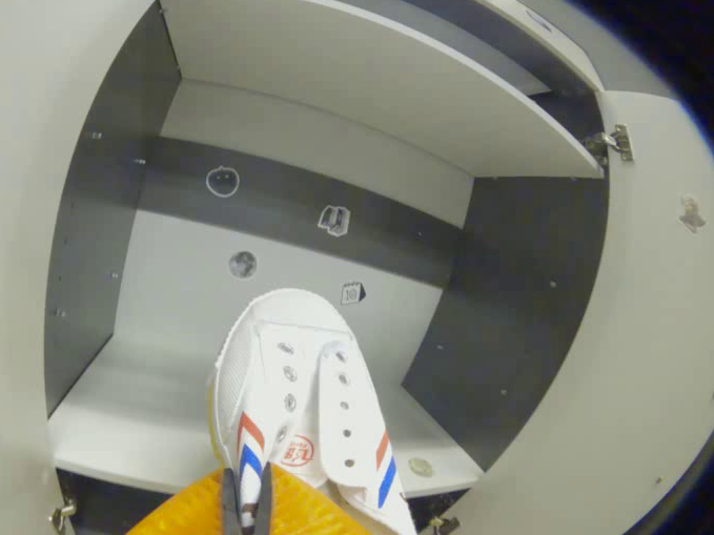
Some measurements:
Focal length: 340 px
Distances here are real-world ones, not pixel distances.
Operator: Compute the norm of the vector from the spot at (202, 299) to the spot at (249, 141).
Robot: My estimate is 17.7 cm.
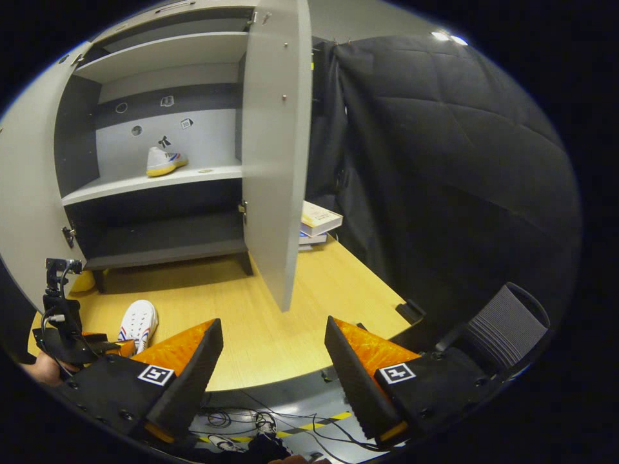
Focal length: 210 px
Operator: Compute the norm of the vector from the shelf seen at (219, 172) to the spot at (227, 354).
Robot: My estimate is 43.1 cm.
